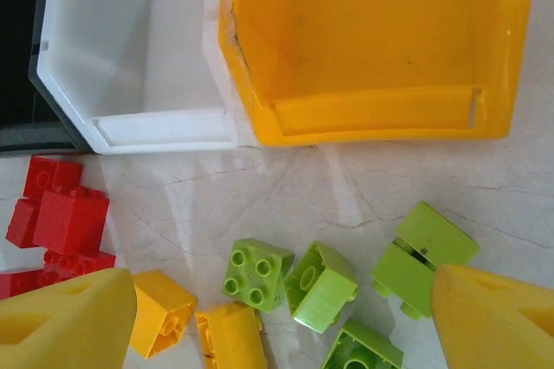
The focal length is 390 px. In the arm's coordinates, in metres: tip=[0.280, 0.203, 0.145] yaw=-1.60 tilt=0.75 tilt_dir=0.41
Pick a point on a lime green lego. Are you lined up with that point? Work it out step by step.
Lime green lego: pixel (258, 267)
Spot straight below the gripper: (371, 250)
Error right in the image ≈ -0.058 m
Error up in the image ≈ -0.009 m
Image right, in the arm's axes = (cos(yaw), sin(yaw)) = (cos(-1.60), sin(-1.60)) = (-0.029, -1.000)
Image up, in the arm's axes = (-sin(yaw), cos(yaw)) = (1.000, -0.029)
Move = error right × image right + error up × image up = -0.058 × (-0.029, -1.000) + (-0.009) × (1.000, -0.029) = (-0.007, 0.058) m
Goal = tip + move = (0.280, 0.203) + (-0.007, 0.058) = (0.273, 0.261) m
Distance to move = √((-0.007)² + 0.058²) = 0.058 m
Lined up (within 0.02 m)? 0.058 ≥ 0.02, so no
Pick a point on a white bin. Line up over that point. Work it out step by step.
White bin: pixel (122, 64)
Spot straight below the gripper: (371, 250)
Error right in the image ≈ -0.161 m
Error up in the image ≈ 0.124 m
Image right, in the arm's axes = (cos(yaw), sin(yaw)) = (cos(-1.60), sin(-1.60)) = (-0.029, -1.000)
Image up, in the arm's axes = (-sin(yaw), cos(yaw)) = (1.000, -0.029)
Move = error right × image right + error up × image up = -0.161 × (-0.029, -1.000) + 0.124 × (1.000, -0.029) = (0.129, 0.157) m
Goal = tip + move = (0.280, 0.203) + (0.129, 0.157) = (0.409, 0.360) m
Distance to move = √(0.129² + 0.157²) = 0.203 m
Lined up before moving (within 0.02 m)? 0.203 ≥ 0.02, so no
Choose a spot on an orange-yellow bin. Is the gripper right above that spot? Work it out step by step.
Orange-yellow bin: pixel (375, 15)
Spot straight below the gripper: (371, 250)
Error right in the image ≈ 0.012 m
Error up in the image ≈ 0.133 m
Image right, in the arm's axes = (cos(yaw), sin(yaw)) = (cos(-1.60), sin(-1.60)) = (-0.029, -1.000)
Image up, in the arm's axes = (-sin(yaw), cos(yaw)) = (1.000, -0.029)
Move = error right × image right + error up × image up = 0.012 × (-0.029, -1.000) + 0.133 × (1.000, -0.029) = (0.133, -0.016) m
Goal = tip + move = (0.280, 0.203) + (0.133, -0.016) = (0.413, 0.187) m
Distance to move = √(0.133² + (-0.016)²) = 0.134 m
Lined up (within 0.02 m)? 0.134 ≥ 0.02, so no
